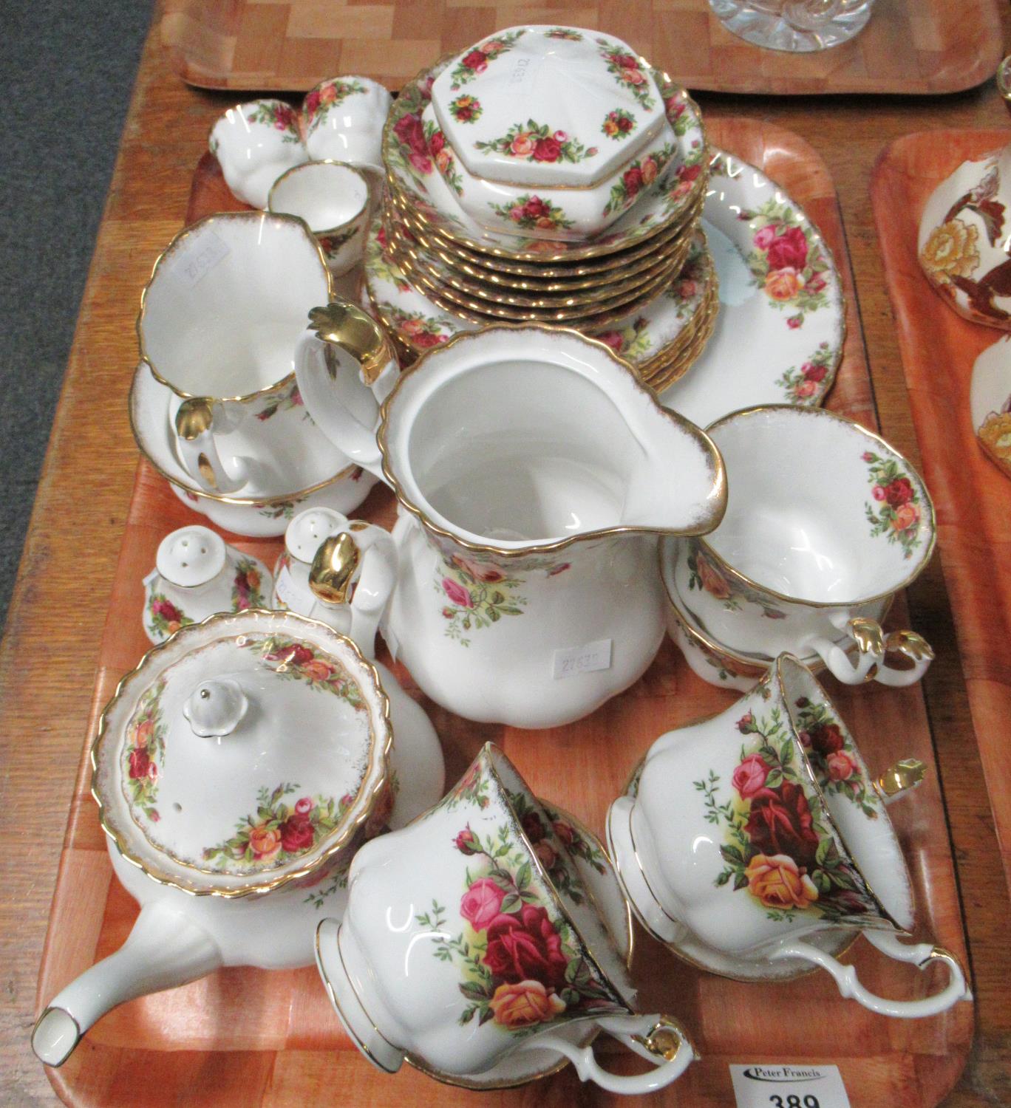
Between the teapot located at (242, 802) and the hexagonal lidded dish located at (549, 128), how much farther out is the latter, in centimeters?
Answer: 8.3 cm
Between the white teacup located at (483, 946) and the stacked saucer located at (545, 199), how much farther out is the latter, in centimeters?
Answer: 10.8 cm
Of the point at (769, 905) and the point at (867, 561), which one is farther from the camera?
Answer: the point at (867, 561)
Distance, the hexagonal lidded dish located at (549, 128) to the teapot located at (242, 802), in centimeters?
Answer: 28.9 cm
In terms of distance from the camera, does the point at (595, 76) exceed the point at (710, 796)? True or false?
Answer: true
